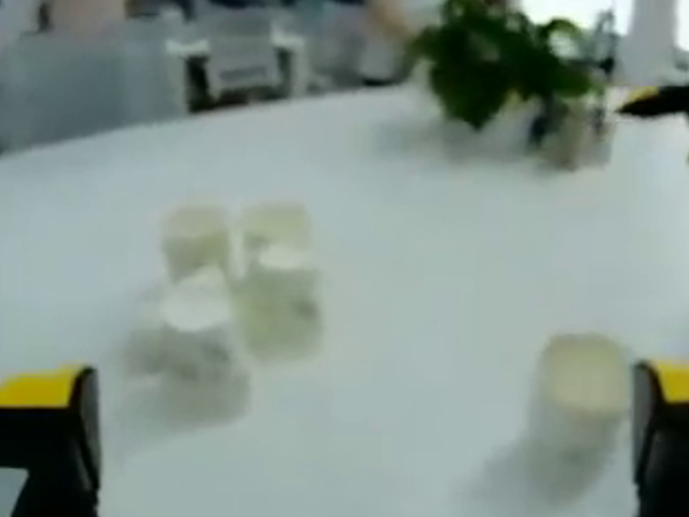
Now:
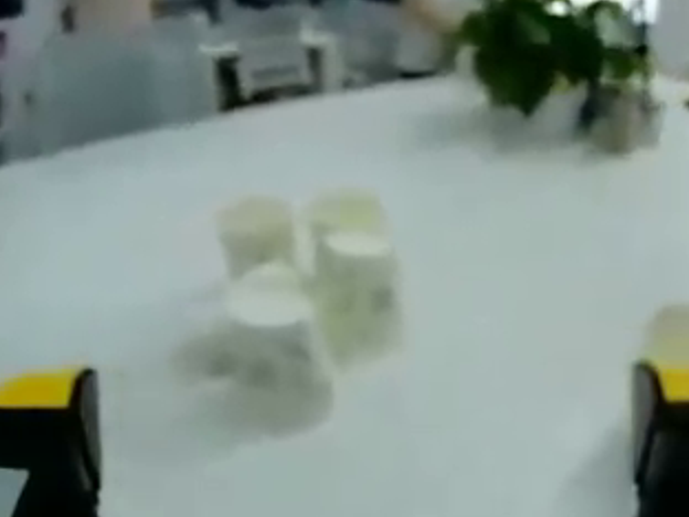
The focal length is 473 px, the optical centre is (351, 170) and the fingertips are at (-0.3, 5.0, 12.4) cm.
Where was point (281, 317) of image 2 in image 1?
[204, 322]
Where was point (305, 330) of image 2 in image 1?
[226, 335]
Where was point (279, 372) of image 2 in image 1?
[201, 373]
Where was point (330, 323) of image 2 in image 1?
[253, 327]
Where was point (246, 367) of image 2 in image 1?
[173, 368]
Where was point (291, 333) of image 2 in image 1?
[213, 338]
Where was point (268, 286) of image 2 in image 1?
[198, 292]
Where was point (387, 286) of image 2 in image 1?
[308, 297]
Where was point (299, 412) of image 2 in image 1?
[219, 410]
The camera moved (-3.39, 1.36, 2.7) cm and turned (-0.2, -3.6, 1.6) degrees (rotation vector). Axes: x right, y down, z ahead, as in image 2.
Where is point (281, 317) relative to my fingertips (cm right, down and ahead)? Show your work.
Same point in image 1: (204, 322)
Lens distortion: too large to triangulate
Estimated depth ~ 26.1 cm
Right of the camera ~ -4.0 cm
Down from the camera ~ 8.5 cm
From the fingertips = (right, down, depth) - fingertips = (-4.0, 8.5, 26.1) - (-0.3, 5.0, 12.4) = (-3.7, 3.5, 13.7) cm
Is that point where the fingertips would close? no
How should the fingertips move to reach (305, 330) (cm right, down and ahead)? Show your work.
Same point in image 1: (226, 335)
Lens distortion: too large to triangulate
Estimated depth ~ 26.2 cm
Right of the camera ~ -2.7 cm
Down from the camera ~ 9.3 cm
From the fingertips = (right, down, depth) - fingertips = (-2.7, 9.3, 26.2) - (-0.3, 5.0, 12.4) = (-2.4, 4.3, 13.8) cm
Is that point where the fingertips would close? no
